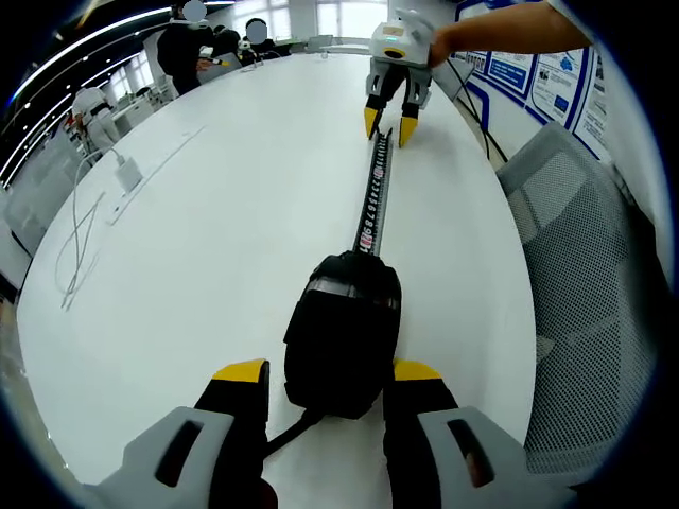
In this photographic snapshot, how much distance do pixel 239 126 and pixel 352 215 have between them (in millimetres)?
323

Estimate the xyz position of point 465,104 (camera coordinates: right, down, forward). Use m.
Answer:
(2.130, -2.479, 2.538)

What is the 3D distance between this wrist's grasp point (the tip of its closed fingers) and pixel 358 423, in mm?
56

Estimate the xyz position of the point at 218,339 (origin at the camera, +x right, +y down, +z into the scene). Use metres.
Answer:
(-0.092, 0.066, 0.154)

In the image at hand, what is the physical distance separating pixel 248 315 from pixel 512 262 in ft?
0.90

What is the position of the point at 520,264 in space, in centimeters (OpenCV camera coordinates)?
(21.3, 0.8, 19.1)

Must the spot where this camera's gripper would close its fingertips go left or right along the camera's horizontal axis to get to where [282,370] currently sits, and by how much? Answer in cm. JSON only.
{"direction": "left", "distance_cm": 4.0}

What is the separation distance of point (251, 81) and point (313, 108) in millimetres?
519

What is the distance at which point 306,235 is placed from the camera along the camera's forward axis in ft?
0.68

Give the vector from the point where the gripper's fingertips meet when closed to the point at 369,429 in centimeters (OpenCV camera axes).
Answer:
(2.1, 5.9, 0.3)

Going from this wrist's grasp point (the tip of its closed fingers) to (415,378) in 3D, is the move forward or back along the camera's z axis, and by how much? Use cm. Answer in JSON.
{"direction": "back", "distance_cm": 2.8}

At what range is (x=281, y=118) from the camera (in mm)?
365

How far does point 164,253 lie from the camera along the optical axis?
19.8 centimetres

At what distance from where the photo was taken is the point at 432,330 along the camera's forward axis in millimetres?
161

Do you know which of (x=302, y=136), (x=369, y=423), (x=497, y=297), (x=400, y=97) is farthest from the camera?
(x=400, y=97)

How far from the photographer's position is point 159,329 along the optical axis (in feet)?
0.50

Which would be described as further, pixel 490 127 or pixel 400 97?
pixel 490 127

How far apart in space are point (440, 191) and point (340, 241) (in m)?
0.15

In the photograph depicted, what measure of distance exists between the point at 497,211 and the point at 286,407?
315 mm

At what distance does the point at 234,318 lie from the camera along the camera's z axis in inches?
6.48

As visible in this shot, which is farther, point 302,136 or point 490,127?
point 490,127

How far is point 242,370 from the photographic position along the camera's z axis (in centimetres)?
8.9

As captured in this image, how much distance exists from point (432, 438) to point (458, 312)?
0.467 ft

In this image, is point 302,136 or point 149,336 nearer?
point 149,336

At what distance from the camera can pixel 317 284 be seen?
3.21 inches

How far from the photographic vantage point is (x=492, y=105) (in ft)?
6.04

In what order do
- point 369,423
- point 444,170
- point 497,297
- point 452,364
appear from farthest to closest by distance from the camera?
1. point 444,170
2. point 497,297
3. point 452,364
4. point 369,423
